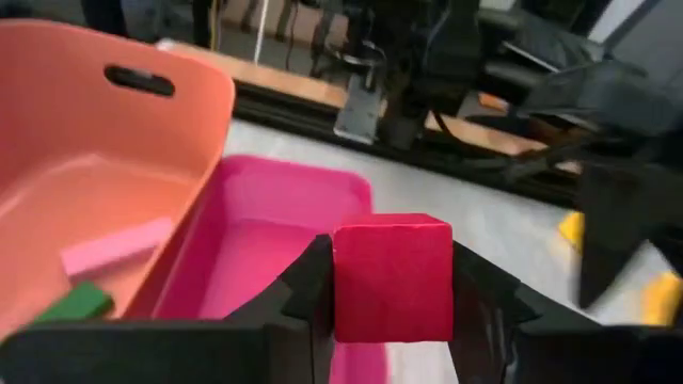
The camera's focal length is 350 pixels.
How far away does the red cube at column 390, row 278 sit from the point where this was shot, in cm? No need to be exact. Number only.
8
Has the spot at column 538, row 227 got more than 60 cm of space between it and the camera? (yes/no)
no
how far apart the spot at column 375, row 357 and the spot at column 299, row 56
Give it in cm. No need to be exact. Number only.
293
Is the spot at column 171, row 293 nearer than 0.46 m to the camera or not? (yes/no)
yes
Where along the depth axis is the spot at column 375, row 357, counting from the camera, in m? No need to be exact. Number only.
0.22
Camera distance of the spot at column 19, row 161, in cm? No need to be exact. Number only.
29
